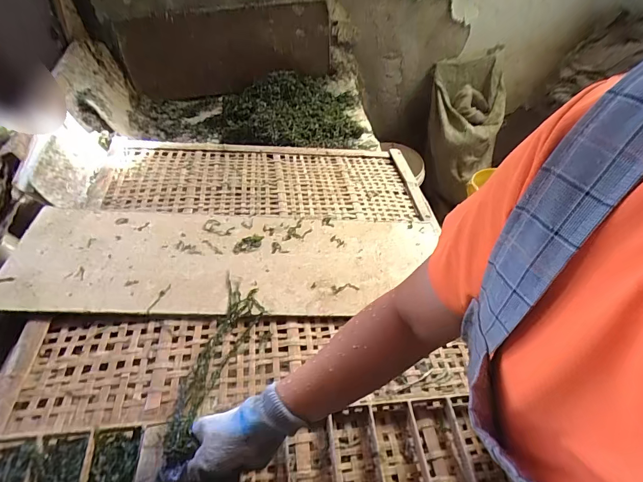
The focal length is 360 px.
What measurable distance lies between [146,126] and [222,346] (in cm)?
100.5

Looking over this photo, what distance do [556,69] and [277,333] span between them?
70.32 inches

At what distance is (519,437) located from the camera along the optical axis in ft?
0.81

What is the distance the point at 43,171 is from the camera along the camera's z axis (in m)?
0.73

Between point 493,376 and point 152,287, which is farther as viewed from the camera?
point 152,287

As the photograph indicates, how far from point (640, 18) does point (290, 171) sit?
5.388 ft

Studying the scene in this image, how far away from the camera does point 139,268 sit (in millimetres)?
639

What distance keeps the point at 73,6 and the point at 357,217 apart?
3.558 ft

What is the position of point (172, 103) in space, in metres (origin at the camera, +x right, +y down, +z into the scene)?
(-0.553, -0.508, 1.328)

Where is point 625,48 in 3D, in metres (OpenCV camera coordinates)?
(1.255, -0.794, 1.478)

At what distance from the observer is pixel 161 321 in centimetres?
58.4

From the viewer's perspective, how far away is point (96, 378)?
0.52 metres

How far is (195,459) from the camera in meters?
0.38

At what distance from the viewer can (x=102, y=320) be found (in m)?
0.58

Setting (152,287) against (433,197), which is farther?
(433,197)

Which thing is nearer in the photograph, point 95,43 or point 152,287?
point 152,287

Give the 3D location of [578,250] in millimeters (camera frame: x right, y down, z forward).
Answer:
(143, 6, 200)

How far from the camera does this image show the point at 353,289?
0.66 m

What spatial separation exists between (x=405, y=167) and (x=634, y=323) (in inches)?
35.19

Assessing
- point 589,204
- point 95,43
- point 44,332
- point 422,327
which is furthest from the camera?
point 95,43

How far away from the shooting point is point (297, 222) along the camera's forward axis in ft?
2.50

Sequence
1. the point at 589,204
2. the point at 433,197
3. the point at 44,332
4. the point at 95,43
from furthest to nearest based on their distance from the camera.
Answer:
the point at 433,197 > the point at 95,43 > the point at 44,332 > the point at 589,204

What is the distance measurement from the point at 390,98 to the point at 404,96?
0.224 feet
